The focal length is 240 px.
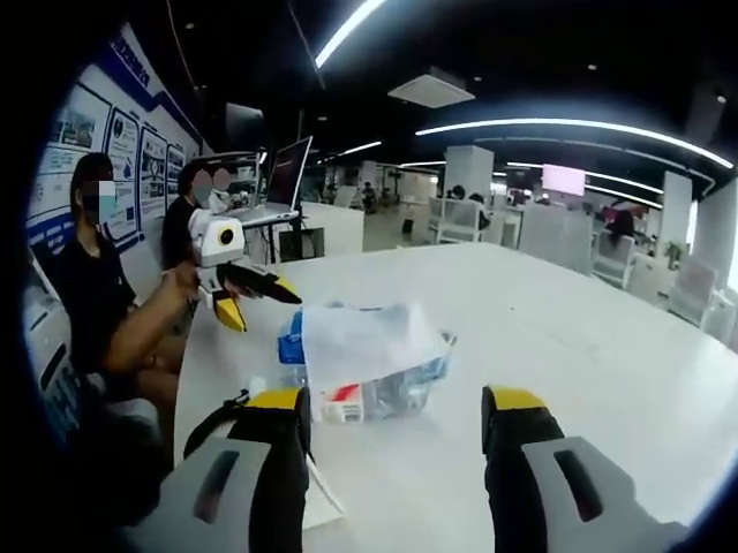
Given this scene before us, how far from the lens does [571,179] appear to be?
255.4 cm

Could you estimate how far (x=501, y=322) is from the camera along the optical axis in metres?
0.425

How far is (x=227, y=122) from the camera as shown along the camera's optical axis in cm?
103.8

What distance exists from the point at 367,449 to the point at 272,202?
86.9cm

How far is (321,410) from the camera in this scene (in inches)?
7.76

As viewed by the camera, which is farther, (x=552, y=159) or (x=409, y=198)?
(x=409, y=198)

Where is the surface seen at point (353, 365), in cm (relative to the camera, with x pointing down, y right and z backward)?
(7.2, -3.2, -19.9)

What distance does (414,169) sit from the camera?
510.0cm

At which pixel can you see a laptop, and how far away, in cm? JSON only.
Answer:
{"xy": [277, 184], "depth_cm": 79.1}

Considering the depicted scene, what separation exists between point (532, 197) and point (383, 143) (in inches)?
136.71

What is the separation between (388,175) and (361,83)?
242.1 centimetres

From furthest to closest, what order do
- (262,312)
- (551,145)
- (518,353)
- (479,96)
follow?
(551,145), (479,96), (262,312), (518,353)

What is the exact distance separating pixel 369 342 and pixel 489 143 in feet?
18.646

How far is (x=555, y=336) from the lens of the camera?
0.373 meters

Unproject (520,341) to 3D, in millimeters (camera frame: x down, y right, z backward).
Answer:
(101, 216, -363)

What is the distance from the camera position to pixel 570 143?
333.6 cm

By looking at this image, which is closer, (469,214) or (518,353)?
(518,353)

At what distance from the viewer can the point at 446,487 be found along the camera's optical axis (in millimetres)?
150
